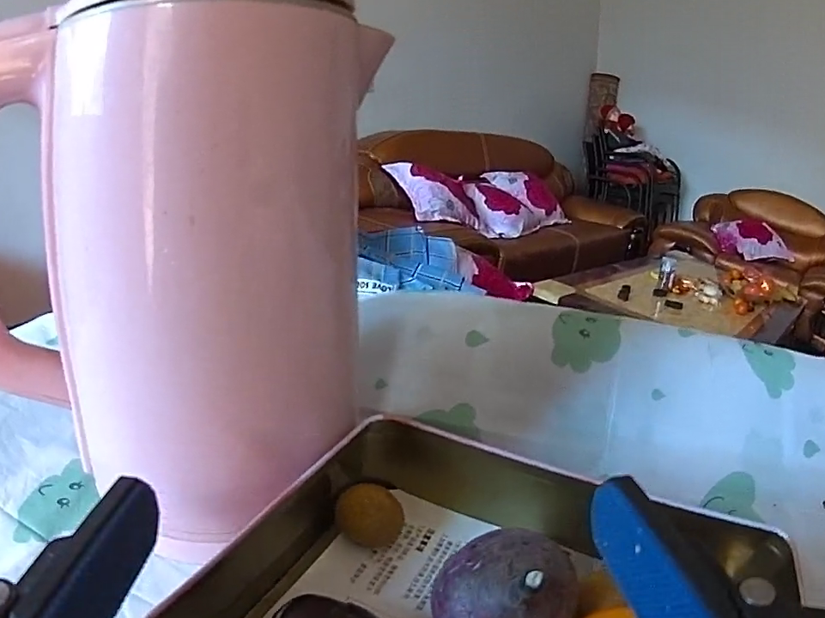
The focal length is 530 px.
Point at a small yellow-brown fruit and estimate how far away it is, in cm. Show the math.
Pixel: (369, 515)
Endpoints: (336, 504), (403, 526)
Apparent size = √((403 − 336)² + (526 − 504)²) = 71 px
Physical size ≈ 3.0 cm
Depth = focal length × physical size / apparent size = 530 × 3.0 / 71 = 22.4 cm
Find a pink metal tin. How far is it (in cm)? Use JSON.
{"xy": [251, 612], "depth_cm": 17.8}
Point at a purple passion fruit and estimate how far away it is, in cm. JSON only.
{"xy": [505, 596], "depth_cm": 14.8}
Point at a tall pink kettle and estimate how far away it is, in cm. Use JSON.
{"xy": [209, 260], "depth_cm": 16.5}
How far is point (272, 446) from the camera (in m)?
0.20
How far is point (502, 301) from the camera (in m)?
0.34
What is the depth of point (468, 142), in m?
2.93
